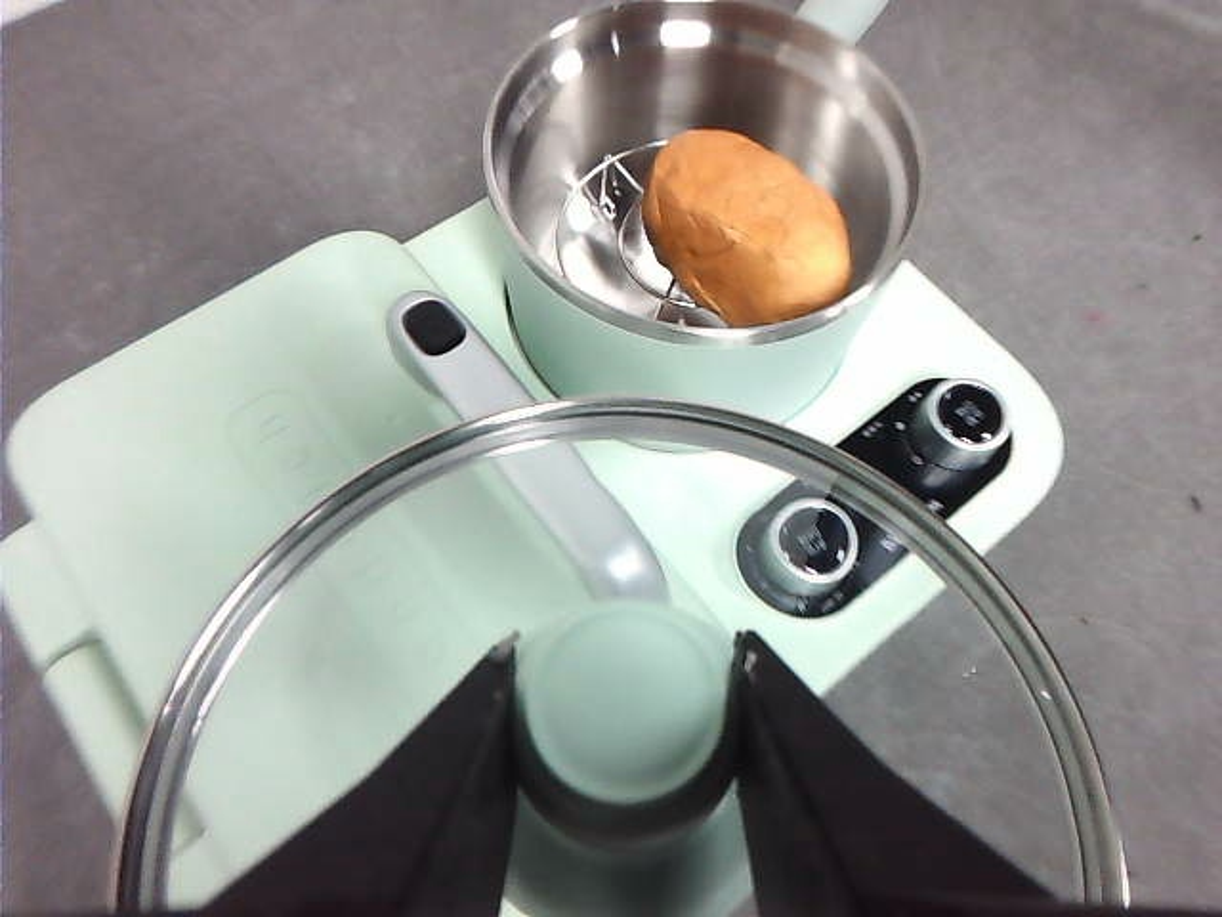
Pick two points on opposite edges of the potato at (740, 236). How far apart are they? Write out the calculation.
Actual span ≈ 5.9 cm
Opposite edges: (692, 297), (796, 166)
Span in the image = sqrt((796 - 692)^2 + (297 - 166)^2) = 167 px
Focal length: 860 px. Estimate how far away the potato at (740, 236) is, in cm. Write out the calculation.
Distance from the camera = focal length * actual span / span in the image = 860 * 5.9 / 167 = 30.4 cm
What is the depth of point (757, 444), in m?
0.175
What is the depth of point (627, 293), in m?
0.360
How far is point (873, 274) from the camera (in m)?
0.294
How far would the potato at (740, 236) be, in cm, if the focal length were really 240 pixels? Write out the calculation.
Distance from the camera = focal length * actual span / span in the image = 240 * 5.9 / 167 = 8.5 cm
